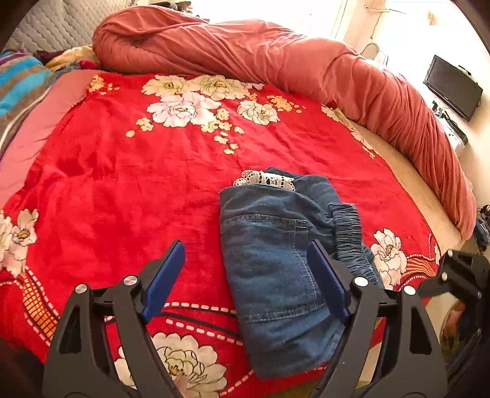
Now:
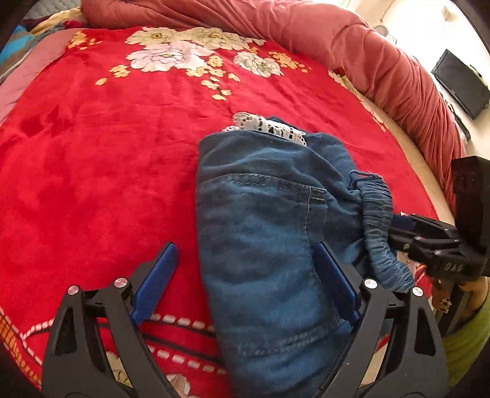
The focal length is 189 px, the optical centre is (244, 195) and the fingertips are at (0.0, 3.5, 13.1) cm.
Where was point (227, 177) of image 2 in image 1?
[241, 217]
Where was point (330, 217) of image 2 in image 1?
[311, 238]
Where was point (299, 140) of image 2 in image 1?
[289, 185]
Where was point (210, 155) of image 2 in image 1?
[228, 203]
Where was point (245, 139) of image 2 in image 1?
[251, 191]
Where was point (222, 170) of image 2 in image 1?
[237, 212]
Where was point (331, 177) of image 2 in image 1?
[313, 210]
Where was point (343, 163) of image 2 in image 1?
[327, 196]
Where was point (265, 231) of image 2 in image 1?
[266, 248]
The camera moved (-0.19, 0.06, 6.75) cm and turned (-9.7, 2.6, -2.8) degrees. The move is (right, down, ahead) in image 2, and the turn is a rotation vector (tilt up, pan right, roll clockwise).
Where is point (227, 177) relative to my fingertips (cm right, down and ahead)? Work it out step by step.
In image 1: (241, 217)
Lens distortion: small
With the camera's turn undone = (241, 217) rotated by (9.7, -2.6, 2.8) degrees = (232, 185)
Parallax in y = 185 - 177 = 8 px, too small to triangulate
Estimated depth: about 11.1 cm
Right of the camera = (x - centre x) * depth / focal length = (227 - 244) * 11.1 / 189 = -1.0 cm
Down from the camera = (y - centre y) * depth / focal length = (177 - 195) * 11.1 / 189 = -1.1 cm
From the fingertips = (right, down, depth) - fingertips = (-1.0, -1.1, 11.1) - (0.0, 3.5, 13.1) = (-1.0, -4.6, -2.0) cm
Between the fingers? no
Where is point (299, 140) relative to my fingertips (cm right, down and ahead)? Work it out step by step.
In image 1: (289, 185)
Lens distortion: too large to triangulate
Estimated depth: about 15.5 cm
Right of the camera: about 4.8 cm
Down from the camera: about -4.8 cm
From the fingertips = (right, down, depth) - fingertips = (4.8, -4.8, 15.5) - (0.0, 3.5, 13.1) = (4.8, -8.3, 2.4) cm
Between the fingers? no
